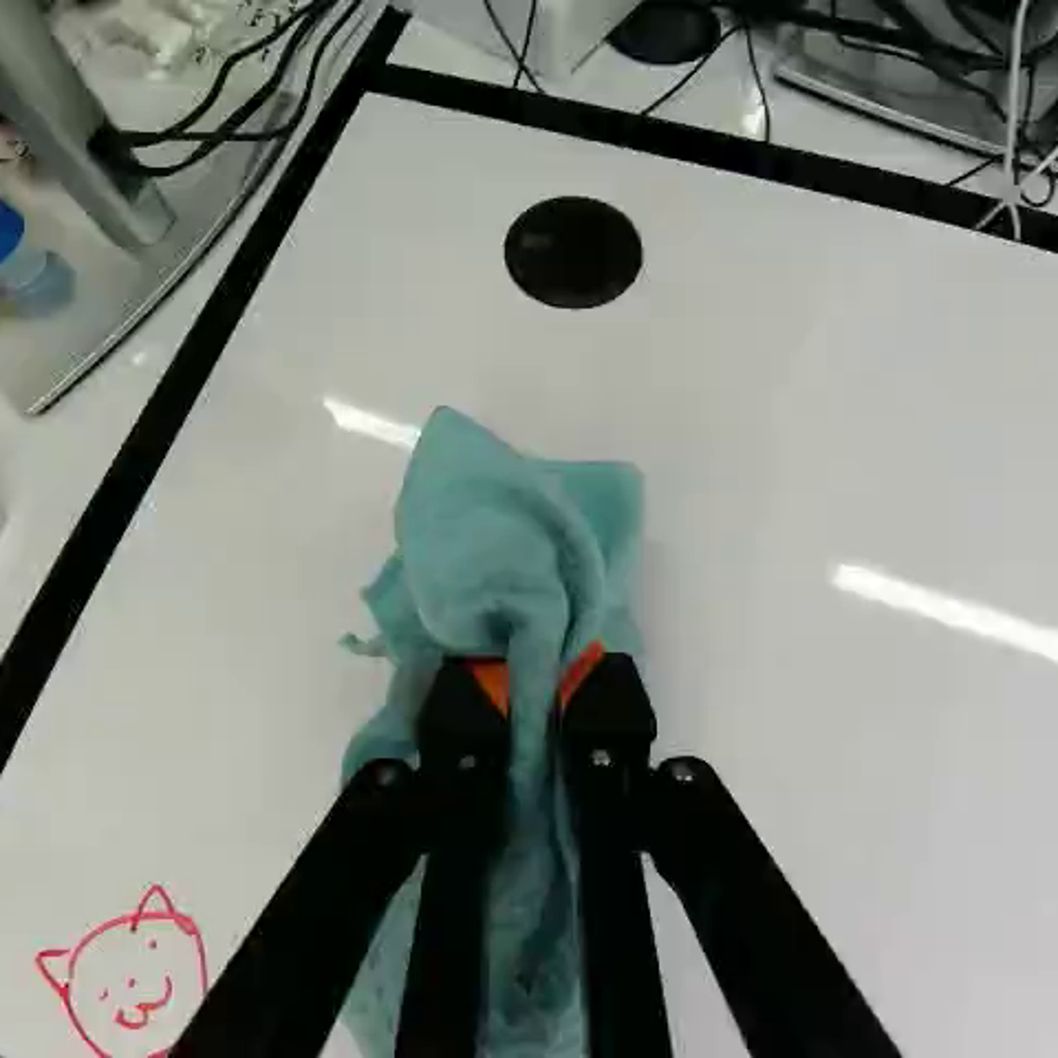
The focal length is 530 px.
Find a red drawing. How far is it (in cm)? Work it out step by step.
Pixel: (128, 981)
Edges: (73, 1021), (202, 945)
Apparent size = sqrt((202 - 73)**2 + (1021 - 945)**2) = 150 px
Real size ~ 6.8 cm
Distance = focal length * real size / apparent size = 530 * 6.8 / 150 = 24.0 cm
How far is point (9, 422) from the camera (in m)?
0.37
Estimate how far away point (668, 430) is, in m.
0.31
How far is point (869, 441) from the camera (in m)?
0.30
